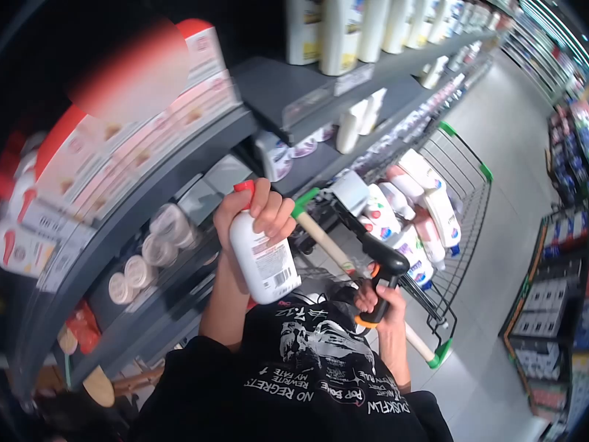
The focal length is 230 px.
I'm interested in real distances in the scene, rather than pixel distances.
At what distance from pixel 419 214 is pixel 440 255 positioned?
0.172m

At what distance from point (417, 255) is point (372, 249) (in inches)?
15.61

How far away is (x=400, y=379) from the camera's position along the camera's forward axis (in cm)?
32.3

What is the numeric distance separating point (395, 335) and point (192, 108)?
0.467 metres

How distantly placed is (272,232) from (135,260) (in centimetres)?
32.8

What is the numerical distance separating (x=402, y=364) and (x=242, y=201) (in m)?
0.411

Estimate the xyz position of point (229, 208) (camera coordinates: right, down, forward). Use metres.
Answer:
(-0.071, -0.014, 0.238)

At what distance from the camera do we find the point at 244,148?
26.98 inches

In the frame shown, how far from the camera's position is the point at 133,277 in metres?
0.365

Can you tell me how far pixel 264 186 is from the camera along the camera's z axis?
0.836ft

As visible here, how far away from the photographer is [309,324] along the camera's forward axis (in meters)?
0.386

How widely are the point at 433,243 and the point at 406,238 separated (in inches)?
5.09

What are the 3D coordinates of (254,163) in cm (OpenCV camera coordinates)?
(-12.5, -18.2, 69.6)

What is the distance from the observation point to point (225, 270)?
11.76 inches

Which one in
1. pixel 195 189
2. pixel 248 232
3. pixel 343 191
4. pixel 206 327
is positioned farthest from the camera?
pixel 343 191

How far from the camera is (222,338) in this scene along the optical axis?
1.027 feet

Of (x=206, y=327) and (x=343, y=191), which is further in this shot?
(x=343, y=191)

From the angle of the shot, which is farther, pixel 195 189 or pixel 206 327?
pixel 195 189

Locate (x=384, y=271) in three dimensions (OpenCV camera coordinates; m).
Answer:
(0.152, 0.084, 0.355)

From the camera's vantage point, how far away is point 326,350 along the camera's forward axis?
31.1cm

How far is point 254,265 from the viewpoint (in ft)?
0.827

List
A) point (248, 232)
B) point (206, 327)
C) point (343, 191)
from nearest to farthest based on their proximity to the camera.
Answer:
1. point (248, 232)
2. point (206, 327)
3. point (343, 191)

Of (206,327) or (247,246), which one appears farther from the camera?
(206,327)
